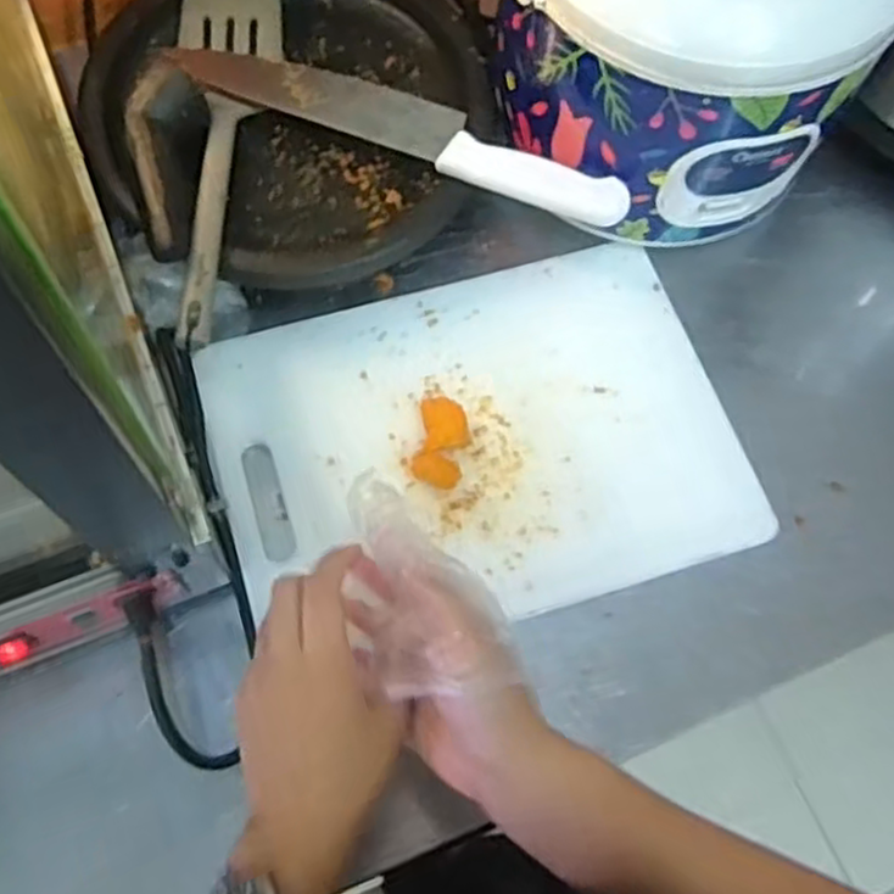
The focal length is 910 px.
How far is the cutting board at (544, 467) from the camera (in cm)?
62.6
